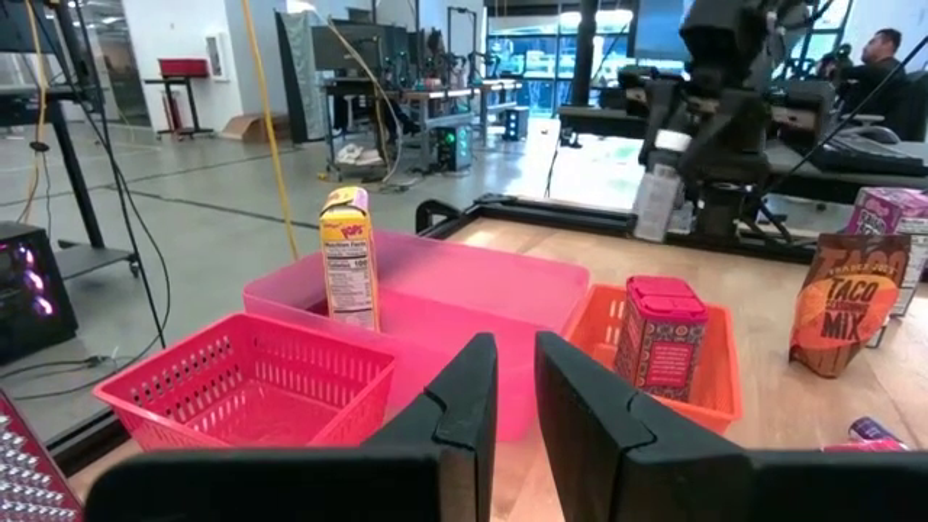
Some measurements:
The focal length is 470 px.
Ignoring sideways offset, the packet seen at (x=848, y=295) is ahead of the fingertips along the tool axis by 9 inches.
To reach the pink tray seen at (x=461, y=290), the hand has to go left.
The sideways correction needed to align the end effector with the packet seen at (x=848, y=295) is 11 inches to the right.
The pink tray seen at (x=461, y=290) lies ahead of the gripper tips, along the gripper axis, by 15 inches.
